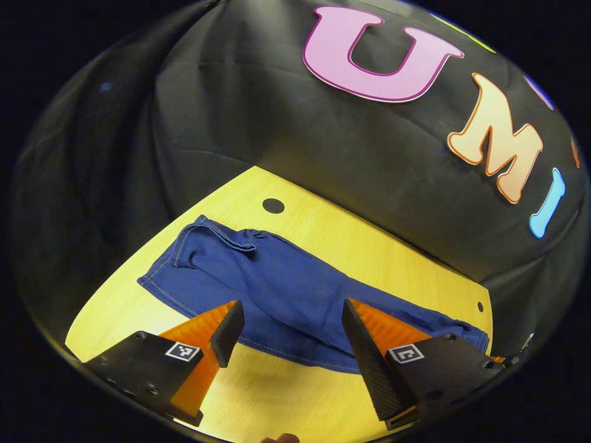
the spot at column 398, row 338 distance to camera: 8 centimeters
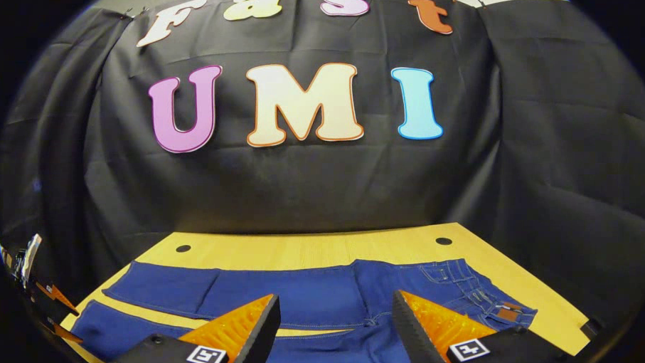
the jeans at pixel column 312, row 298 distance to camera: 39 centimeters
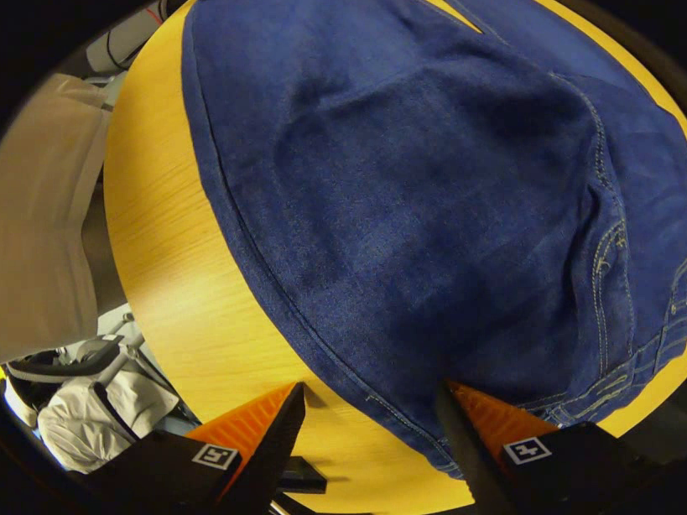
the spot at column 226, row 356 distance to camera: 14 centimeters
